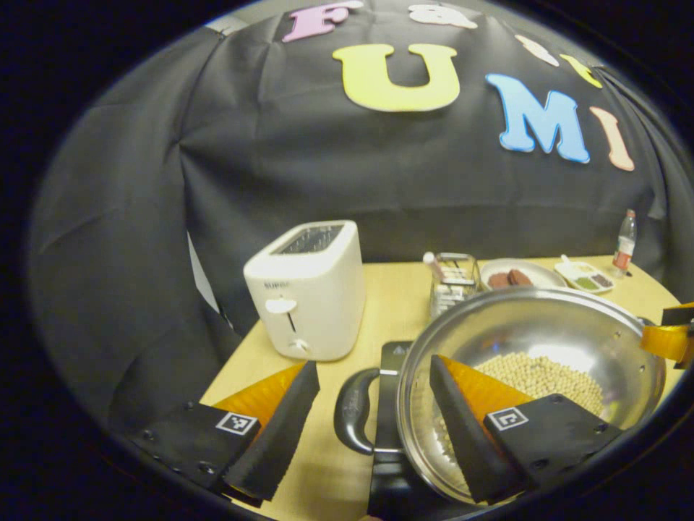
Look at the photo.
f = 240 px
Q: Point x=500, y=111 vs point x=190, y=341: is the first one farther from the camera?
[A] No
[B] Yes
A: A
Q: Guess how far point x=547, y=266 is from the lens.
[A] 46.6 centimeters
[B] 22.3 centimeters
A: A
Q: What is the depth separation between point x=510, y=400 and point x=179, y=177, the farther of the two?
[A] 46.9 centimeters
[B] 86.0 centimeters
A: A
